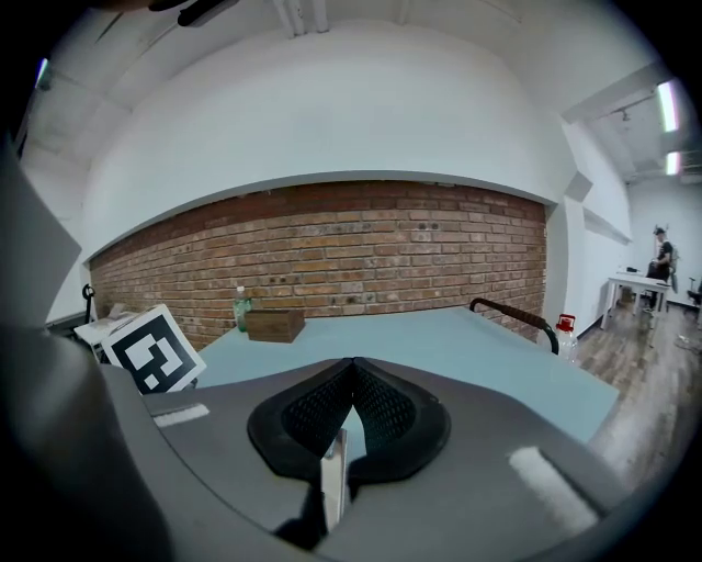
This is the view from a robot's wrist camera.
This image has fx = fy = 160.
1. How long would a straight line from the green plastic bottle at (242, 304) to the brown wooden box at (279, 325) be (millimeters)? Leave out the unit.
225
